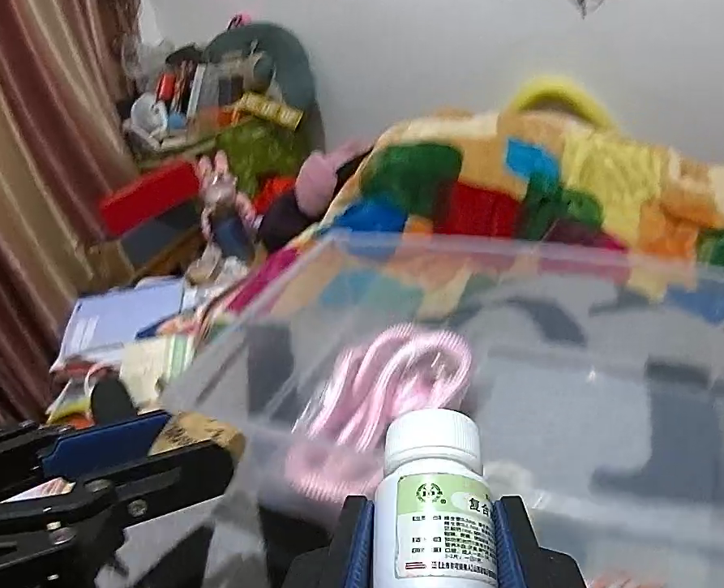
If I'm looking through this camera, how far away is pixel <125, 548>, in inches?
9 in
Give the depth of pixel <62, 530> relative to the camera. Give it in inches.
4 in
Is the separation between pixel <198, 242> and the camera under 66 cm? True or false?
False
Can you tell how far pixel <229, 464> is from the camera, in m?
0.15 m
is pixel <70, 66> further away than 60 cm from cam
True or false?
True
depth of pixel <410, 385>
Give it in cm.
26 cm
